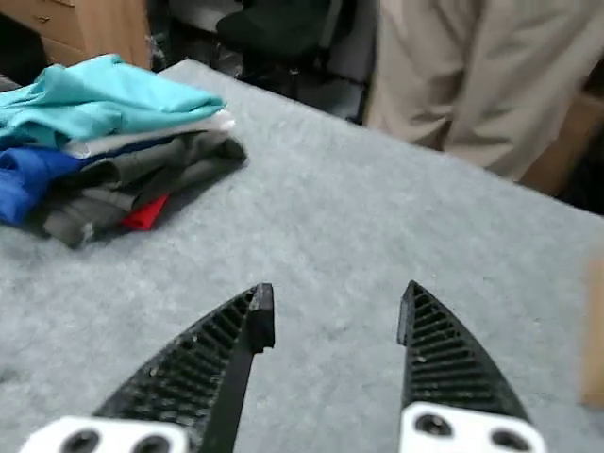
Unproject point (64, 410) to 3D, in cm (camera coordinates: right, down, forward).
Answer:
(-13.0, 10.8, 24.8)

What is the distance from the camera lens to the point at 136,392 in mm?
86

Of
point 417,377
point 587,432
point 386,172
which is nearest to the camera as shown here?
point 417,377

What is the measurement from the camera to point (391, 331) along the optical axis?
28.6 cm

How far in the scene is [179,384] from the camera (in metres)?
0.089

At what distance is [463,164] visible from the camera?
16.83 inches

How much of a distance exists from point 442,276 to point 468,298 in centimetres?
2.4

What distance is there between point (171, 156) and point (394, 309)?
0.732 feet

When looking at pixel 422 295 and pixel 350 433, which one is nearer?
pixel 422 295

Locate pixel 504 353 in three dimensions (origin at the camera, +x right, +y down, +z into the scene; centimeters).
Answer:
(13.7, 8.4, 27.6)

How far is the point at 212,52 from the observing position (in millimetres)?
1527

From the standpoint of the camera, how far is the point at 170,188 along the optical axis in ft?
1.227

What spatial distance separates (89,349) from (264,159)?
23.5cm

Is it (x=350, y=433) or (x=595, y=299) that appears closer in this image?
(x=350, y=433)

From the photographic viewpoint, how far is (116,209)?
34.2 centimetres

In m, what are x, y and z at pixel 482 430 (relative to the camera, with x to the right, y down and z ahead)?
(0.031, 0.034, 0.070)

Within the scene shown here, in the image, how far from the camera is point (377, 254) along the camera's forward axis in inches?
13.28

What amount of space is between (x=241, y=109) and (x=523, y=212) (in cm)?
31.6

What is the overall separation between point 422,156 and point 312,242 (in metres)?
0.170

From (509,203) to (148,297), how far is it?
1.030 feet

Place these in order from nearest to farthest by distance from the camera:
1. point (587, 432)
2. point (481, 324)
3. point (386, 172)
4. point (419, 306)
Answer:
point (419, 306), point (587, 432), point (481, 324), point (386, 172)

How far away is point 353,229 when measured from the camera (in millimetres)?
357

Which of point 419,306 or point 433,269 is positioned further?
point 433,269
